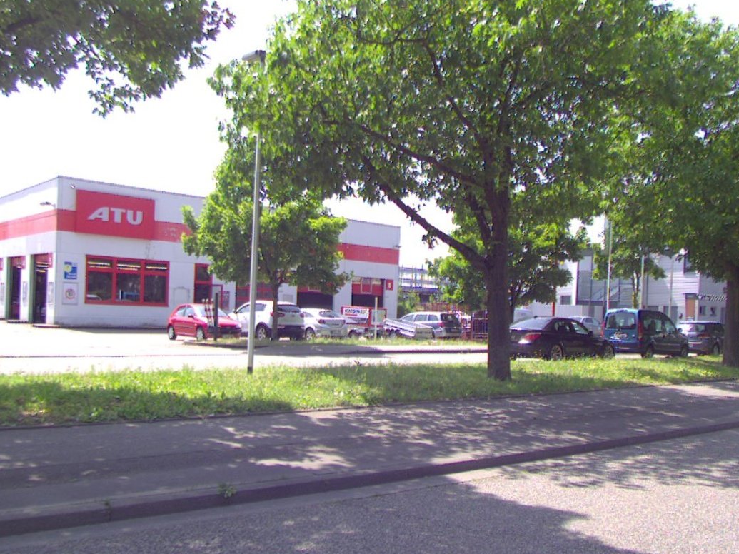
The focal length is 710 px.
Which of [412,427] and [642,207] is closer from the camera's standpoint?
[412,427]

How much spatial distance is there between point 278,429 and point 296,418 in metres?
0.72

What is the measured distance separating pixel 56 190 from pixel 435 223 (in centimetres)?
2463

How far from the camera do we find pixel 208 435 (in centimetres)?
776

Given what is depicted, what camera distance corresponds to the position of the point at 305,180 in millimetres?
15123

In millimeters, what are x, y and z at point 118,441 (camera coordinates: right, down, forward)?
(-2653, 1671, 7270)

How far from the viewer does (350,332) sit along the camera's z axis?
97.1ft

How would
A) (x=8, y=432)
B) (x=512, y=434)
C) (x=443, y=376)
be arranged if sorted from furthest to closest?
1. (x=443, y=376)
2. (x=512, y=434)
3. (x=8, y=432)

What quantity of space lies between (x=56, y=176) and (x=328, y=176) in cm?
2387

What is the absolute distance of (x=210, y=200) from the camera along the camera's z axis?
76.4 ft

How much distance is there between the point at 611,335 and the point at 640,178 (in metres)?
5.86

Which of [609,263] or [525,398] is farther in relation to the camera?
[609,263]

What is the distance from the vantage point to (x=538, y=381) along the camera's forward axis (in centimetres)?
1449

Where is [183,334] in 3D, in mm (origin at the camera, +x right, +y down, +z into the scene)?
(-7348, 2165, 27437)

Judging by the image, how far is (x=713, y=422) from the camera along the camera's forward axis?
1118 centimetres

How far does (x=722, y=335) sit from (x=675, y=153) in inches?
480

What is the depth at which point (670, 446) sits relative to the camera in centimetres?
938

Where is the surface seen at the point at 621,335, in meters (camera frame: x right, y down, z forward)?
(8.72, 1.98, 25.04)

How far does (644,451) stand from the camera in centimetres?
892

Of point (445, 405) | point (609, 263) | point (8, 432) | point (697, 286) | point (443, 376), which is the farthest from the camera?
point (697, 286)

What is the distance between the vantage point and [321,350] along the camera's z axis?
23709mm

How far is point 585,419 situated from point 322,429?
4.31 meters

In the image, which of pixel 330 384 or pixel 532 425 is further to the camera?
pixel 330 384
